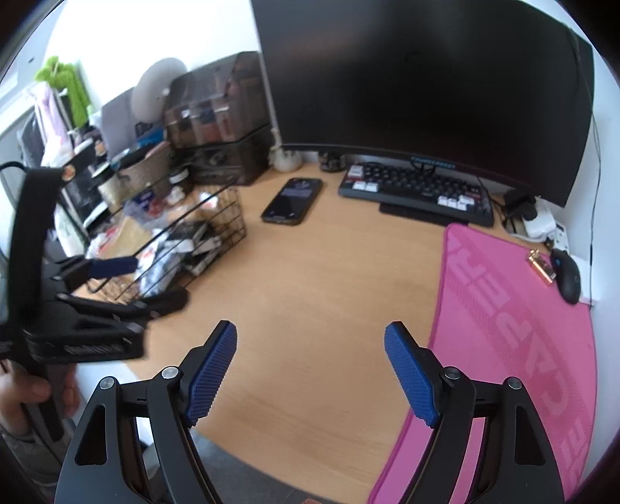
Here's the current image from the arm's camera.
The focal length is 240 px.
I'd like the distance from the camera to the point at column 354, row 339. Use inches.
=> 10.3 inches
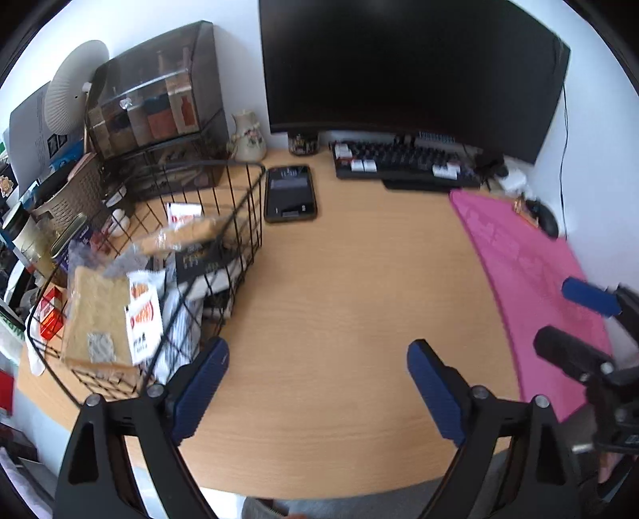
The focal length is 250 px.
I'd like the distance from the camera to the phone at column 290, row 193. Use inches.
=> 15.0 inches
